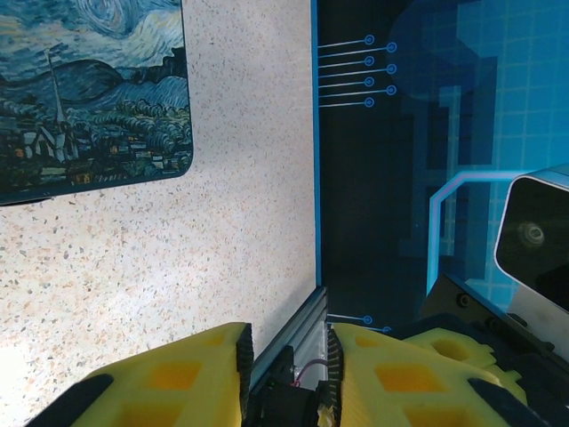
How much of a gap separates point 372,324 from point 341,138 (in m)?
0.381

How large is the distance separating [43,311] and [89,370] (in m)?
0.053

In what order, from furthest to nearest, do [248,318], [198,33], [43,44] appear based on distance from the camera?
[248,318] > [198,33] > [43,44]

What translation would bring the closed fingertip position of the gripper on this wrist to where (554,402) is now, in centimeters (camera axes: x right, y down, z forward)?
(8.0, 2.3, 1.1)

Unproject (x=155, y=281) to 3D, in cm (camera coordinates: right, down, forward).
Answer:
(-9.9, 5.3, 26.5)

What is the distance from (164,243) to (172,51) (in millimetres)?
153

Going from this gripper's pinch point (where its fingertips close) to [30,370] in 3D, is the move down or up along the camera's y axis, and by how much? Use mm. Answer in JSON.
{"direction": "down", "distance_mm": 49}

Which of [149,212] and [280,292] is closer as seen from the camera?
[149,212]

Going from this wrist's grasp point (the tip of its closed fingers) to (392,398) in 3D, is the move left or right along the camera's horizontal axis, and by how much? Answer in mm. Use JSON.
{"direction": "right", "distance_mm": 17}

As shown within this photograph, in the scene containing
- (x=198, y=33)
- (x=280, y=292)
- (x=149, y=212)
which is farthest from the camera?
(x=280, y=292)

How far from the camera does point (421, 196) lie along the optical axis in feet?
2.083

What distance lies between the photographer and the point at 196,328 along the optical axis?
0.317 meters

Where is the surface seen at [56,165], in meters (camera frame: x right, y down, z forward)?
(-0.077, -0.016, 0.116)

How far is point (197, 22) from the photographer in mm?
304

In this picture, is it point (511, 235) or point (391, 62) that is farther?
point (391, 62)

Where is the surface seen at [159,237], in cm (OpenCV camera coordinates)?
(-9.7, 1.9, 26.9)

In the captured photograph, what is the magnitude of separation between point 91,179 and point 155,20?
8.0 centimetres

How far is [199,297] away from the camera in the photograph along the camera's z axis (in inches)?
12.59

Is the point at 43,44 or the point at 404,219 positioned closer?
the point at 43,44

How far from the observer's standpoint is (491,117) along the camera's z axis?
0.575 m

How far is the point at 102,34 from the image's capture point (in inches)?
5.14

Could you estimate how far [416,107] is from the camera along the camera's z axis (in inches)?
24.32

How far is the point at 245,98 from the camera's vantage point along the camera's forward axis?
0.391 metres

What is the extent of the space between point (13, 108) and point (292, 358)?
50.9 cm

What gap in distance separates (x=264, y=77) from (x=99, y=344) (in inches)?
13.60

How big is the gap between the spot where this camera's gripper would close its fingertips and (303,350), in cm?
55.1

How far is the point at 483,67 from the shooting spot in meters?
0.569
